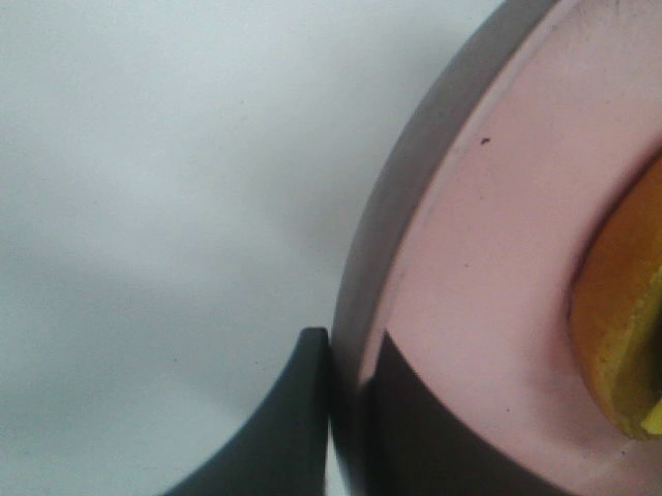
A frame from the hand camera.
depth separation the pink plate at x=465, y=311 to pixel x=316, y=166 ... 7.5 centimetres
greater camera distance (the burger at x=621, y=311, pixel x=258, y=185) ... pixel x=258, y=185
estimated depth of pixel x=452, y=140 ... 7.9 centimetres
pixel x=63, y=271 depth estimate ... 18.0 centimetres
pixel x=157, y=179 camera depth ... 18.5 centimetres
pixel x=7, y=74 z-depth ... 15.6 centimetres
